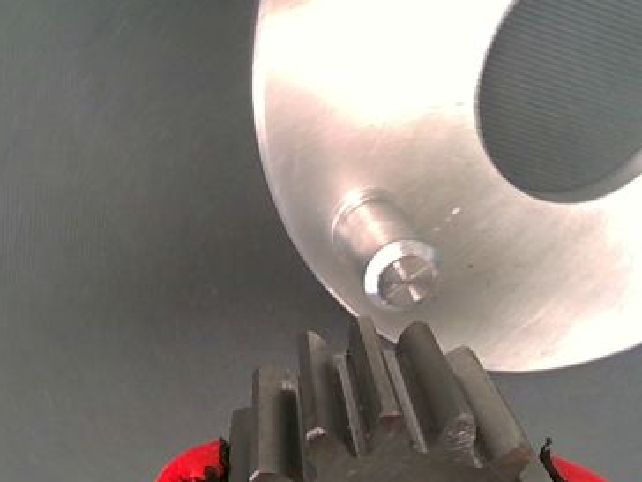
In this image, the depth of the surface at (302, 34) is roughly 13.6cm.
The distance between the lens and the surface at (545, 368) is 17.0cm.
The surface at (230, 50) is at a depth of 13.6cm.
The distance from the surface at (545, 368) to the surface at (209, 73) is 10.6cm.
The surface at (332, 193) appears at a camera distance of 14.9cm.
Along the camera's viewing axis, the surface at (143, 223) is 14.6cm out.
